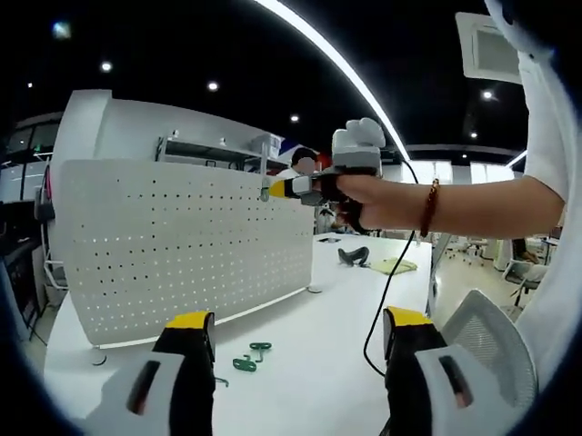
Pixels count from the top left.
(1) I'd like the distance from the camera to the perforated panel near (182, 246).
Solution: 33.9 centimeters.
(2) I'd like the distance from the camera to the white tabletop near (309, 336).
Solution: 38.4 centimeters.
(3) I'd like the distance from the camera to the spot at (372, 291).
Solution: 62.7 centimeters.
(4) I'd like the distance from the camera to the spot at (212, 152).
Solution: 237.2 centimeters.
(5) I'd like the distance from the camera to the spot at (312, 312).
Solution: 50.1 centimeters.
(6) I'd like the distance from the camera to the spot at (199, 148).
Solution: 212.7 centimeters.
